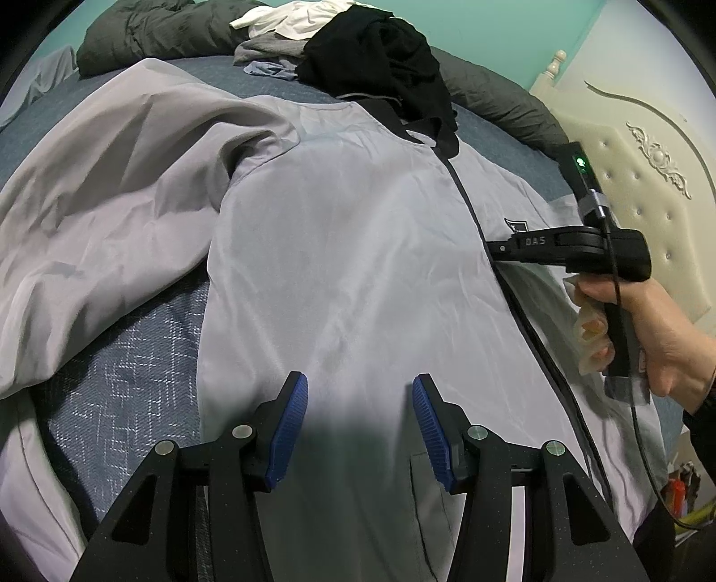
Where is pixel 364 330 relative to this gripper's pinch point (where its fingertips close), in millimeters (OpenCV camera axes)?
(3, -21, 10)

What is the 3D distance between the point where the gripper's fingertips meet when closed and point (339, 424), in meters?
0.027

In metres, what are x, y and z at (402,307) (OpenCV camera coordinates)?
(0.025, 0.003, 0.158)

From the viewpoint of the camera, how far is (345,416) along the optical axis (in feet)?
0.376

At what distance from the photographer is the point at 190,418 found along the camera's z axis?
100mm

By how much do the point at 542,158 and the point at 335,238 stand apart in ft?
3.399

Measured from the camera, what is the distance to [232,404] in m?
0.097

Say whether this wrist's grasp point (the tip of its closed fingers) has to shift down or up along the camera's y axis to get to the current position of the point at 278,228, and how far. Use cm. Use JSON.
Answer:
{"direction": "up", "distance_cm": 7.2}

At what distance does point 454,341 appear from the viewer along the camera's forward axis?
0.161 metres

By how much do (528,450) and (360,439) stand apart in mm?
72

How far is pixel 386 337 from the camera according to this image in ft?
0.470

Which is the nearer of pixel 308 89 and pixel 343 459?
pixel 343 459

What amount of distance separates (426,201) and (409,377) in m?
0.160

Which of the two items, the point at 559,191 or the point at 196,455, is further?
the point at 559,191

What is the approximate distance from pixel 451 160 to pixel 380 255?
26.2 cm

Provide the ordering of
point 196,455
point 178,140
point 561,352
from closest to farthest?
point 196,455, point 178,140, point 561,352

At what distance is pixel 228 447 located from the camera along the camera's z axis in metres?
0.065

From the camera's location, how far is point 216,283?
107 mm

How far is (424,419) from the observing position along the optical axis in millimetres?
97

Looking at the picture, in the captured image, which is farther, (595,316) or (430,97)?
(430,97)

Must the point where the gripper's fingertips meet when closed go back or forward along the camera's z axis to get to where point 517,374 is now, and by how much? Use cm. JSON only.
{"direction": "forward", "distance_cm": 3.8}

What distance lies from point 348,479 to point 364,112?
38.6 centimetres

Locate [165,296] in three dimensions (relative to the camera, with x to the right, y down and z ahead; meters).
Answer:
(-0.105, -0.003, 0.123)

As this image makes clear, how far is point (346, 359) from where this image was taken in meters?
0.129

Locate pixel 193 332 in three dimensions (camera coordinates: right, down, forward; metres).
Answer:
(-0.084, 0.015, 0.121)

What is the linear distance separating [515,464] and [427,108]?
0.528 metres

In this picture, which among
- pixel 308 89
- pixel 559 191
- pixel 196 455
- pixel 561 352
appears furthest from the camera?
pixel 559 191
